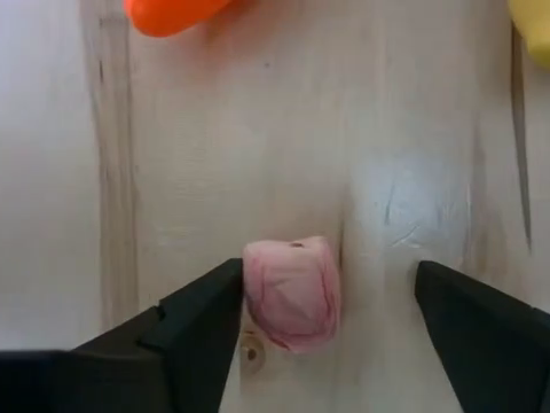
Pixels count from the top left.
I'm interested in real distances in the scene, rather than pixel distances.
How much is the distance from the spot at (354,262) to the spot at (219,53)?
It comes to 7.2 centimetres.
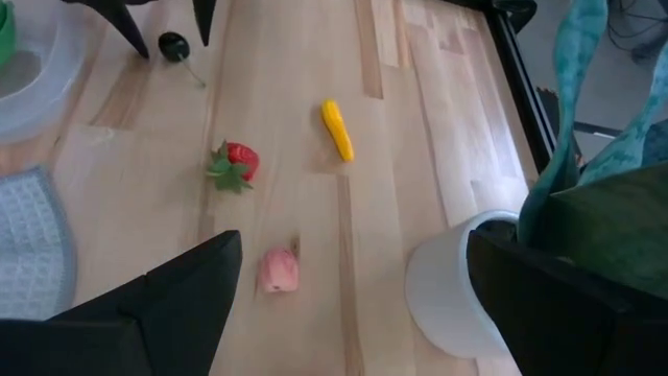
How much is the distance from the spot at (313,233) to the spot at (41,153)?
It comes to 20.1 centimetres.
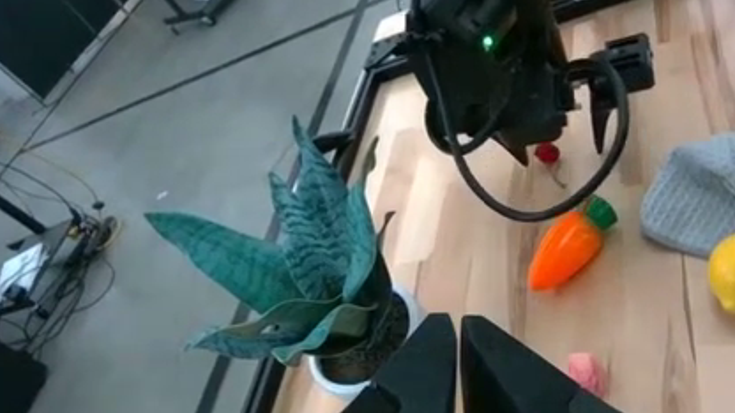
How much is the distance from the spot at (707,313) to the spot at (23,78)?
It comes to 528.5 centimetres.
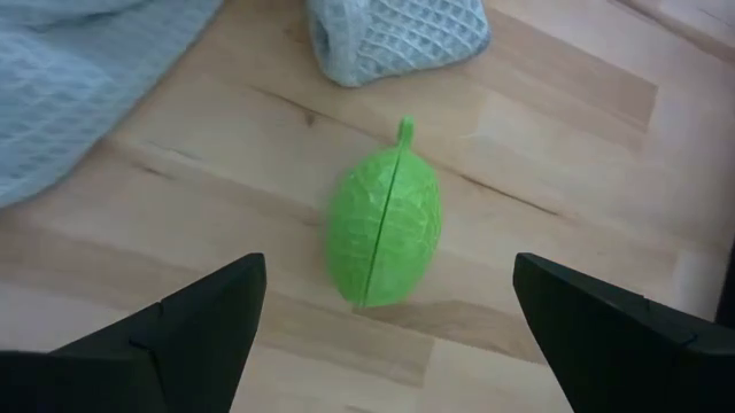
How much is the distance from the spot at (383,213) to the spot at (686,78)?
It comes to 20.9 centimetres.
